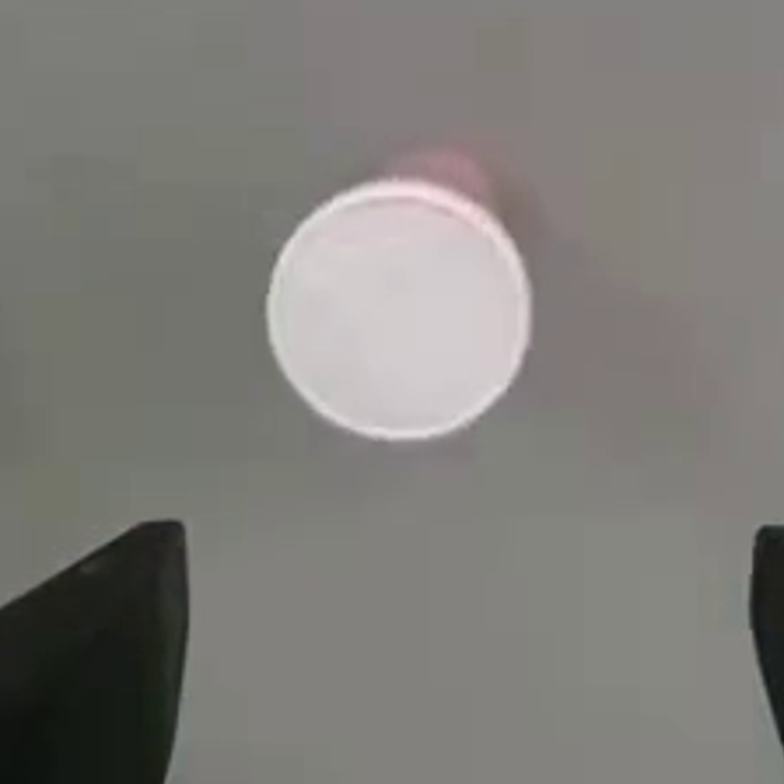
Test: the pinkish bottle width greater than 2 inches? no
